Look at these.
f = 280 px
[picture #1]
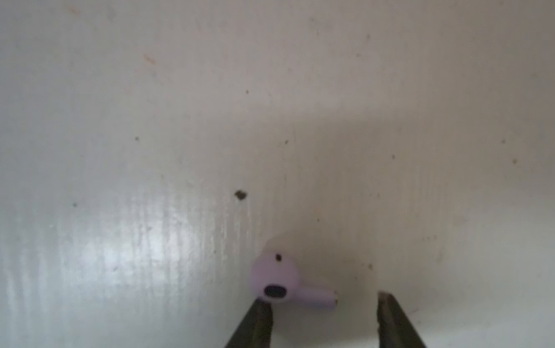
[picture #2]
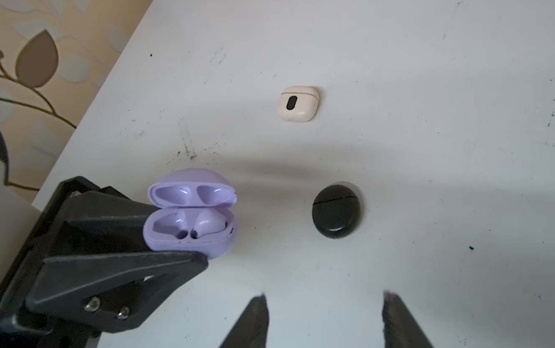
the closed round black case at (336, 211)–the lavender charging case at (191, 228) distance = 14 centimeters
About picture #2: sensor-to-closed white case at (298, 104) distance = 34 centimeters
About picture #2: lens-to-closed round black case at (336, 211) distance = 27 centimeters
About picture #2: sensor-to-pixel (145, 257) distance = 17 centimeters
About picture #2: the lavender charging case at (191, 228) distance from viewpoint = 17 centimeters
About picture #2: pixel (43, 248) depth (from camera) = 19 centimeters
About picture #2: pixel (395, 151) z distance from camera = 28 centimeters
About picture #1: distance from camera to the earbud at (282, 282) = 10 centimeters
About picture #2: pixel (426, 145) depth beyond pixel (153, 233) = 10 centimeters
